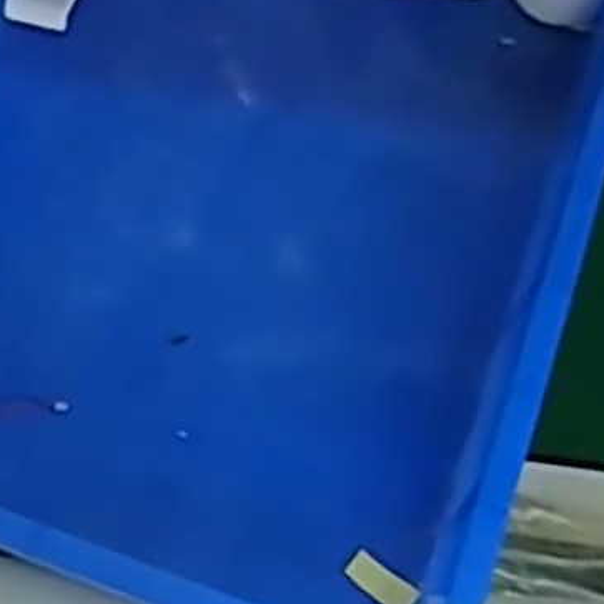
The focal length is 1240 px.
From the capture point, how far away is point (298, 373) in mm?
640

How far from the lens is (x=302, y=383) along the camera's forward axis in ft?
2.09

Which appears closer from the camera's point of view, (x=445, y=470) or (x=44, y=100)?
(x=445, y=470)

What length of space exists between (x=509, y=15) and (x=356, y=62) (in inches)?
3.83

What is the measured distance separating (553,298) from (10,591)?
28.9cm

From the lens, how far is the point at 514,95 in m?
0.75

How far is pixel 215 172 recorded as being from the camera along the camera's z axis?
27.48 inches

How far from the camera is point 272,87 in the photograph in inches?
28.83

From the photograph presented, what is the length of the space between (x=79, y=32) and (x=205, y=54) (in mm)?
75

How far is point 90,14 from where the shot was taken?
2.423 ft

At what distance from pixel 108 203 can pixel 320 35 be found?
0.568ft

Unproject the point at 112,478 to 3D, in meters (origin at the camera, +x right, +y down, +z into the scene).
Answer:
(-0.092, 0.086, 0.594)

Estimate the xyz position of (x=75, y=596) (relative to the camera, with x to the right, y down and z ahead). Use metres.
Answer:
(-0.106, 0.138, 0.567)

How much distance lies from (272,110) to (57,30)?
13.4 cm

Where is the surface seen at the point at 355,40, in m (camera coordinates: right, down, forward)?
(0.030, -0.153, 0.752)

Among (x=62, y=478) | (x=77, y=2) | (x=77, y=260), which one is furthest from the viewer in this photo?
(x=77, y=2)

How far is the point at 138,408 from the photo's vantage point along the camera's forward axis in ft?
2.02

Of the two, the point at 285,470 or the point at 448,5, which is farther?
the point at 448,5

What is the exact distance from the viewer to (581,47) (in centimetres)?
78.1

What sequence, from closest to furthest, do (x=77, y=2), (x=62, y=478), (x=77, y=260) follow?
(x=62, y=478)
(x=77, y=260)
(x=77, y=2)

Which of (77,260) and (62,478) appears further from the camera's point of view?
(77,260)

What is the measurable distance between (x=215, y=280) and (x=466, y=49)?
0.21 metres

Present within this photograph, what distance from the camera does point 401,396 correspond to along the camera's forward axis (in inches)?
25.09
